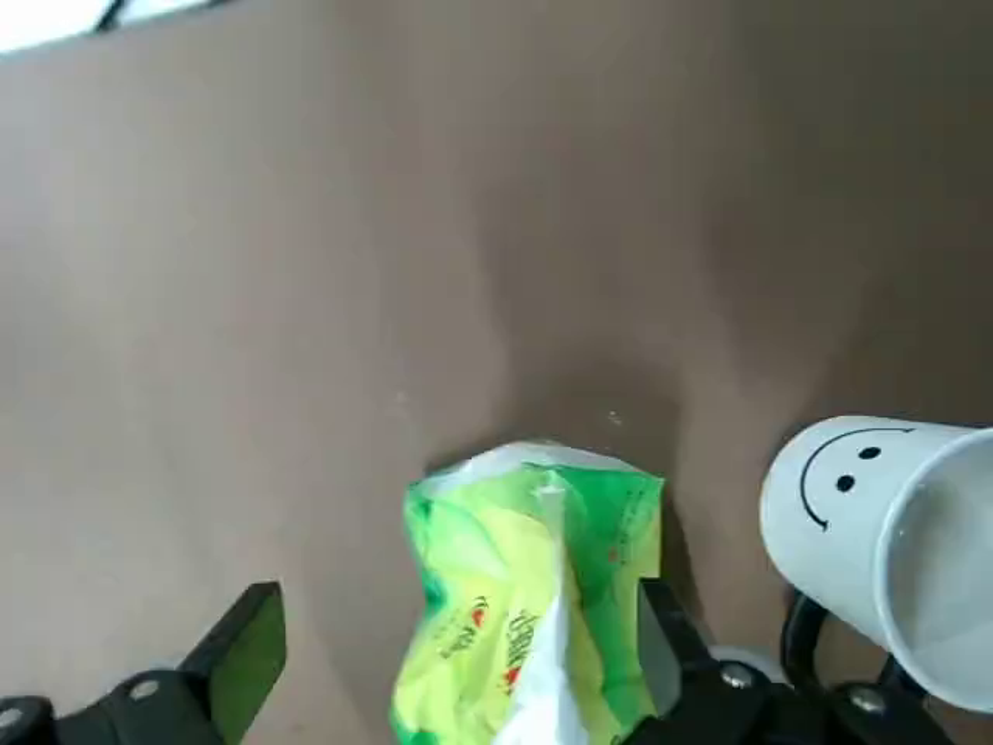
> Euclidean distance, fingertips → the packet seen at (536, 590)? Use cm. Round it. Digits only.
5
